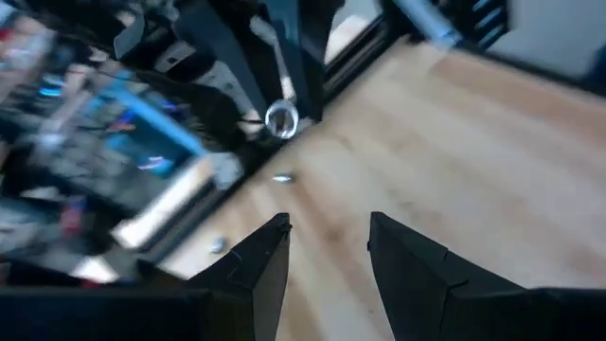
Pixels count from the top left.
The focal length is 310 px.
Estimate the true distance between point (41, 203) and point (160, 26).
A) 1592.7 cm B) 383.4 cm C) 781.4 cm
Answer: B)
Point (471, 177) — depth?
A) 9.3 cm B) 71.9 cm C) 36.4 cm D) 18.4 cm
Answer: C)
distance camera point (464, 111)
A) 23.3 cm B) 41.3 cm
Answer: B)
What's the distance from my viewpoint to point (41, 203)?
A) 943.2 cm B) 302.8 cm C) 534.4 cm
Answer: B)
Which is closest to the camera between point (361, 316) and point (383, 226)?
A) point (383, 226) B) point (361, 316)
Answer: A)
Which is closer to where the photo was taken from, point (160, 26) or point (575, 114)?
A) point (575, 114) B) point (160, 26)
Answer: B)
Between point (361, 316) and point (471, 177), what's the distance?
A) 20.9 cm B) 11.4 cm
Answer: A)
